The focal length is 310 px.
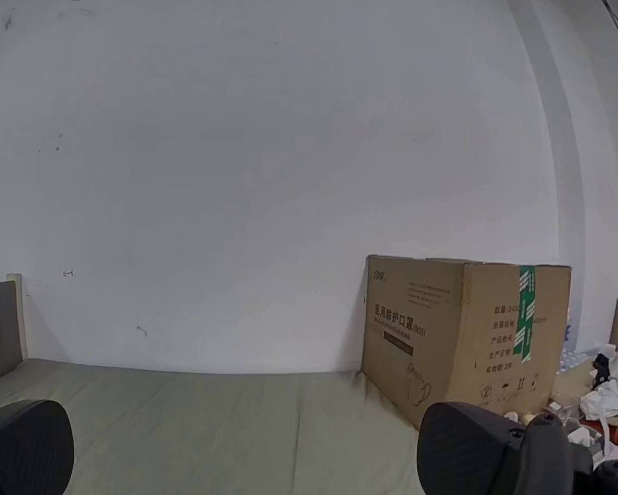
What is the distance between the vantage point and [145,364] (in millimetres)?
1077

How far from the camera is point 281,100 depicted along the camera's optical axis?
1.214m

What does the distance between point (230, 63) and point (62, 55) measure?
33.25 inches

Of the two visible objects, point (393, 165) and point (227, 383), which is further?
point (393, 165)

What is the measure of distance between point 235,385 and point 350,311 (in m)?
0.557

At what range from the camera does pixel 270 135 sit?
1.205 metres

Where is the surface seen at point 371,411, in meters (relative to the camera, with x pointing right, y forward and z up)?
(0.220, 0.914, -0.517)

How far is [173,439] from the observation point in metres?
0.648

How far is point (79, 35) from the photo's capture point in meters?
0.989

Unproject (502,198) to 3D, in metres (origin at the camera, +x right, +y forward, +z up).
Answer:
(1.052, 1.493, 0.262)

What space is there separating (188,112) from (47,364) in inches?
47.61

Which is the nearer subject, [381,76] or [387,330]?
[387,330]

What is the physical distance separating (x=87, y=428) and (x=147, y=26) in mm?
1615

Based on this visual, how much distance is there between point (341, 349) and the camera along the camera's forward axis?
1286 millimetres

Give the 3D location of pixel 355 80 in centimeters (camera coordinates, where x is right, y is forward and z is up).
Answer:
(23.9, 128.8, 74.5)

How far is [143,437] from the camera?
0.625m

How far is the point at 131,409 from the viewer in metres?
0.749

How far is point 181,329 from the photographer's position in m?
1.119

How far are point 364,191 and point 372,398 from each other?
0.805m

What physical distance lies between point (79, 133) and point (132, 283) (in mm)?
693

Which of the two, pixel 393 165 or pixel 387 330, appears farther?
pixel 393 165
